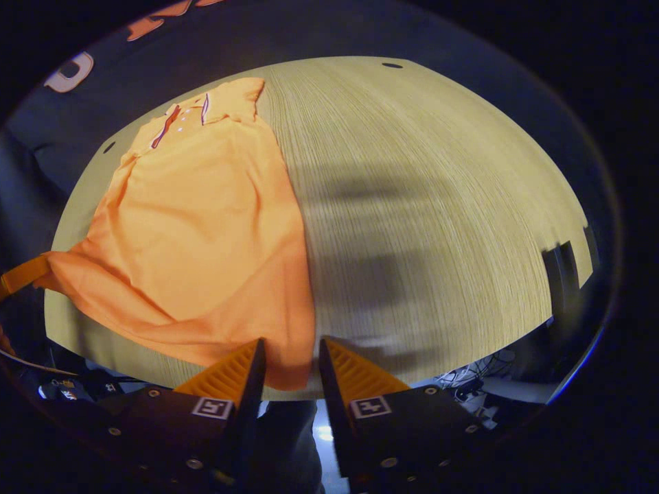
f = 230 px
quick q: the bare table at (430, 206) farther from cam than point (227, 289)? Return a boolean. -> true
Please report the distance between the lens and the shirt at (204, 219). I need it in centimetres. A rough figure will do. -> 17 centimetres
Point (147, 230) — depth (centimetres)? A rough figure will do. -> 16 centimetres
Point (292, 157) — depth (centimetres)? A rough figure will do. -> 20 centimetres
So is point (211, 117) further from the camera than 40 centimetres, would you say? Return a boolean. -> false
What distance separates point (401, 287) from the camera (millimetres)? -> 145 millimetres
